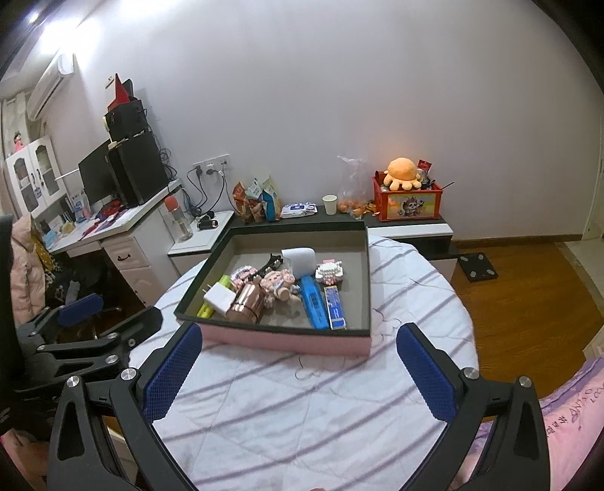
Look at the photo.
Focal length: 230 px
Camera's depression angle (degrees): 34°
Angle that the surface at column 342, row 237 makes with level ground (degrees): 80°
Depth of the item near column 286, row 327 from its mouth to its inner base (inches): 2.1 in
